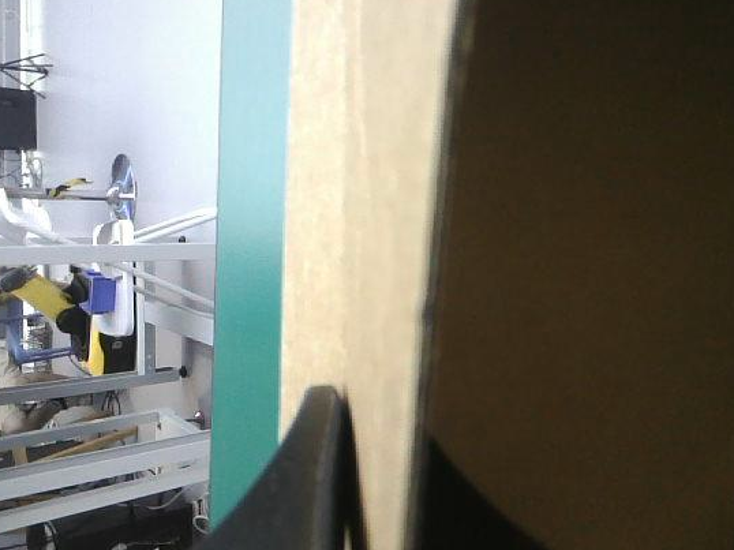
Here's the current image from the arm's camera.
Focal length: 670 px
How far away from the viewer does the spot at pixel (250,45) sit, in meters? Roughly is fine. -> Approx. 0.52 meters
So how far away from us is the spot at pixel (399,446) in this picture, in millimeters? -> Approx. 77 millimeters
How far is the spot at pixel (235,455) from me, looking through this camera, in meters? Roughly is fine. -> Approx. 0.57 meters
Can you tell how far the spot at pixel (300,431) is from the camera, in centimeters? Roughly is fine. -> Approx. 10 centimeters
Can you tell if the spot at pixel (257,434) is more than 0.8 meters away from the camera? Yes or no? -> No
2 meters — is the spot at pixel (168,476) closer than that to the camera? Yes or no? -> No
